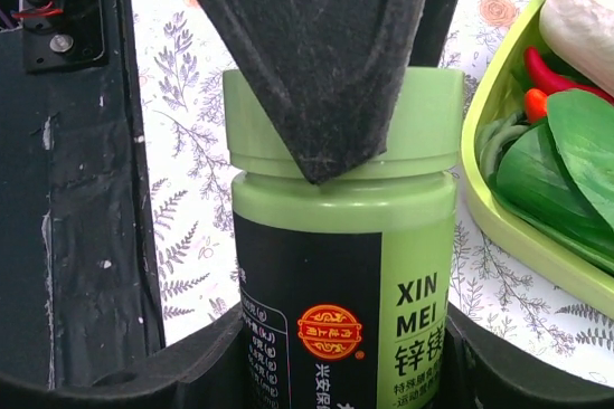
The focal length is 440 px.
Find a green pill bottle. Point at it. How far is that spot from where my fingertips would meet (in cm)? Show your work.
Where the fingertips would meet: pixel (346, 298), depth: about 14.9 cm
Green pill bottle: pixel (346, 258), depth: about 7.8 cm
Ahead = object depth - fingertip depth = 7.8 - 14.9 = -7.1 cm
Right of the fingertips: about 0.1 cm
Down from the fingertips: about -1.6 cm
Distance = sqrt(ahead^2 + right^2 + down^2) = sqrt((-7.1)^2 + 0.1^2 + (-1.6)^2) = 7.3 cm
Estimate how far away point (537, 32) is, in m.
0.31
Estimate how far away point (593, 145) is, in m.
0.22
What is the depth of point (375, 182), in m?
0.08
